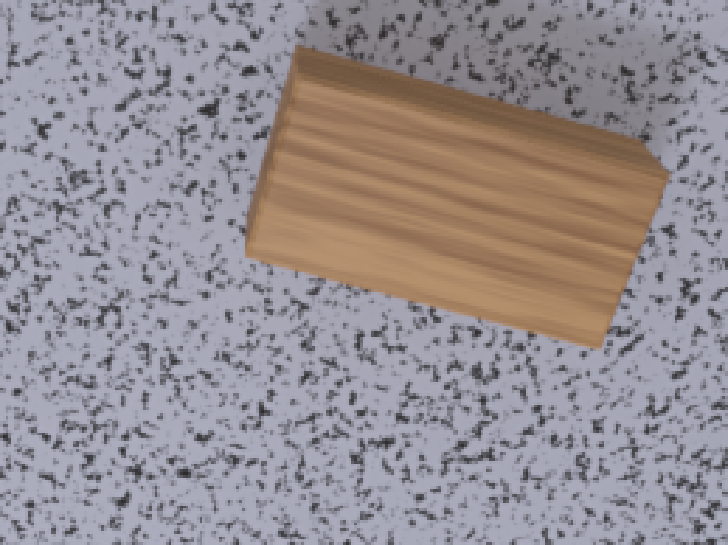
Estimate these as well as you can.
The distance from the camera to the block at (451, 198) is 19.7 cm.
In this image, the depth of the point at (476, 226) is roughly 19.9 cm.
The camera sees the point at (276, 490) at a depth of 23.5 cm.
Relative to the camera, the point at (338, 425) sits at a depth of 23.1 cm.
The point at (167, 125) lies at roughly 21.1 cm from the camera.
